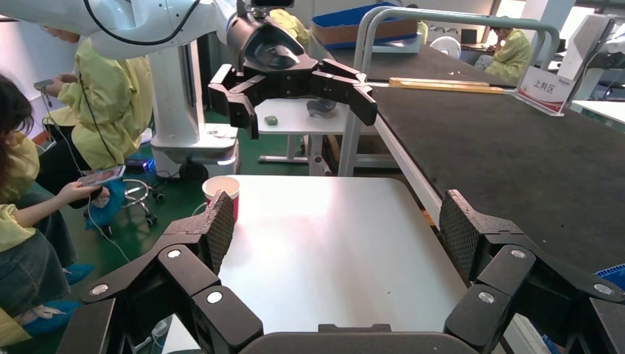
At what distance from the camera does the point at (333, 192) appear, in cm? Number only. 96.1
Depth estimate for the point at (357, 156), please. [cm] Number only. 131.2
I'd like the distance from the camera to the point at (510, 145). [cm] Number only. 74.3
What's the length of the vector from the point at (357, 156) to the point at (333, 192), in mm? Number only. 394
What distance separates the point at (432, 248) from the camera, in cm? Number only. 77.3
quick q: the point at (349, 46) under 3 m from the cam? Yes.
